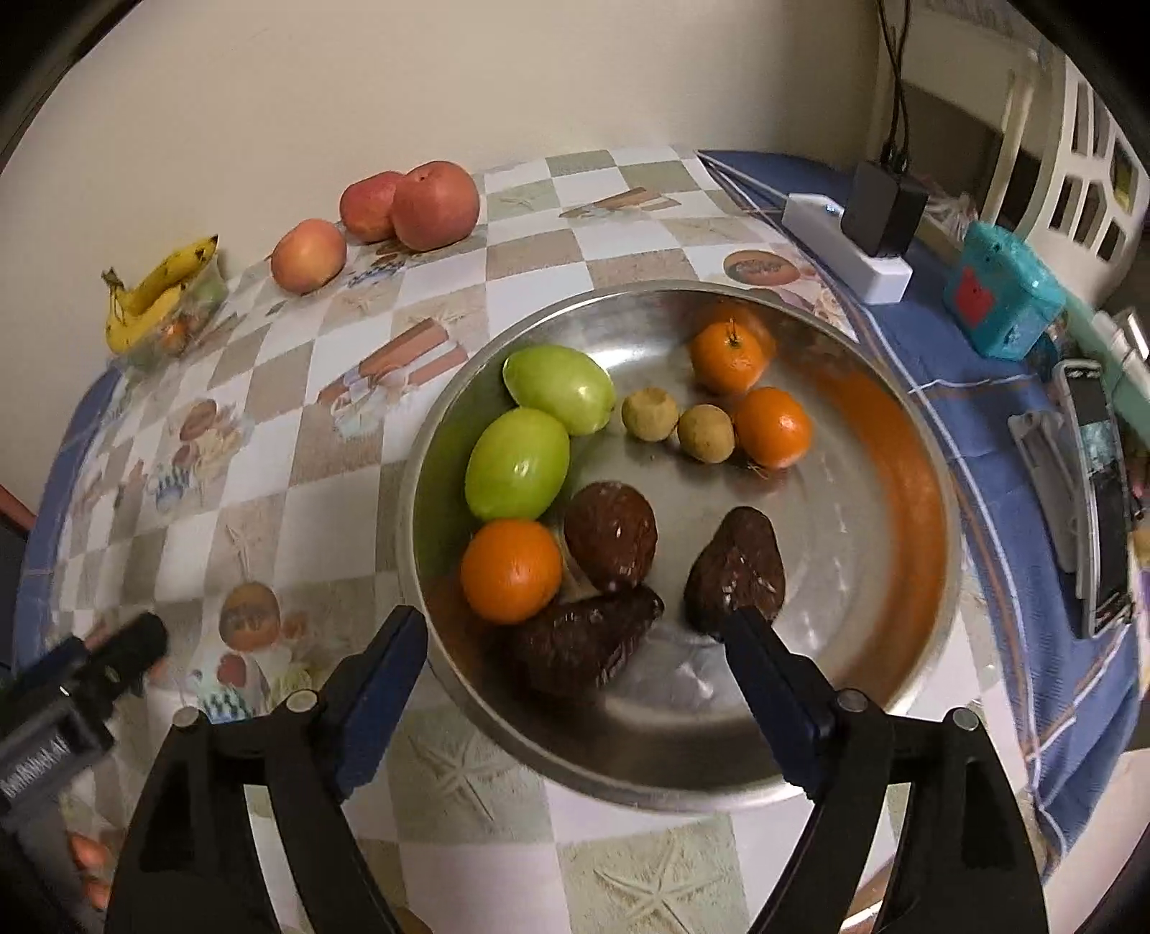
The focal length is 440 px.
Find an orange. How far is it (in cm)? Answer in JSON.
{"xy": [512, 562], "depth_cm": 15.1}
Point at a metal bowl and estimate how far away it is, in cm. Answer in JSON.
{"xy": [864, 516], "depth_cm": 17.2}
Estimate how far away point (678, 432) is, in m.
0.191
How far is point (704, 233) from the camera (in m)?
0.270
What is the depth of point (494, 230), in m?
0.322
